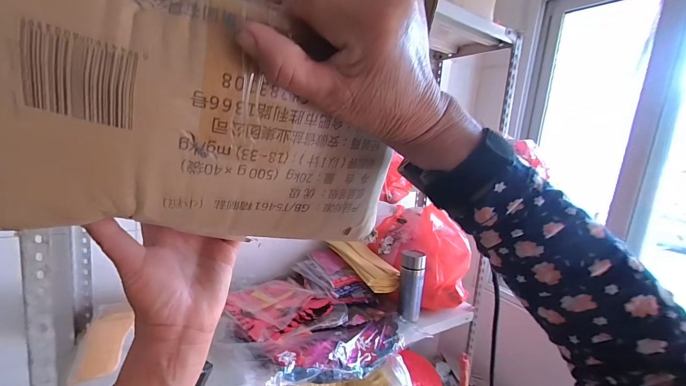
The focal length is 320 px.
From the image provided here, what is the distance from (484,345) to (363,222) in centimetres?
123.4

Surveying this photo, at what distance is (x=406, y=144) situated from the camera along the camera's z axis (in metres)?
0.201

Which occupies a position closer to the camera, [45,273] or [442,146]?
[442,146]

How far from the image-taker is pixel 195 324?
25.5cm

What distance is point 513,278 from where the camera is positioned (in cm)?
21.7

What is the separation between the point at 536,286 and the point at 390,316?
2.371ft

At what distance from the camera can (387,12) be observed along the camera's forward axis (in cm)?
14.8

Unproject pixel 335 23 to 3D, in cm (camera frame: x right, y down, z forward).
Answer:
(-0.4, -8.4, 15.6)

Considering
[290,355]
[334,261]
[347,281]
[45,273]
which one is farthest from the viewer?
[334,261]

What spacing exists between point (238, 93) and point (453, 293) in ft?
3.078

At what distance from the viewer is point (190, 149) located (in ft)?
0.601

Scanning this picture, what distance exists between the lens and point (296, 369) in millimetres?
588

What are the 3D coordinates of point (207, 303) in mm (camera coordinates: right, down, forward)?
(-113, 93, 265)

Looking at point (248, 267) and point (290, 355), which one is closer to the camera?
point (290, 355)

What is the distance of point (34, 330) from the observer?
0.442 metres

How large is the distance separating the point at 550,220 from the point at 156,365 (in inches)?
11.55

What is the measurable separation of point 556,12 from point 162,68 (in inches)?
71.53

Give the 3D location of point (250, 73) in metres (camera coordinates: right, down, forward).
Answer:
(-0.051, -0.066, 0.175)

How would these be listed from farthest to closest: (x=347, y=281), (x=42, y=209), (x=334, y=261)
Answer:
(x=334, y=261) → (x=347, y=281) → (x=42, y=209)

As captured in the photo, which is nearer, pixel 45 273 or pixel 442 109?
pixel 442 109

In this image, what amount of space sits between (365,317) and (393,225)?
1.240ft

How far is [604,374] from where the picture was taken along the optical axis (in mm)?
196

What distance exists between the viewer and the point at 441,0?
84.6 cm
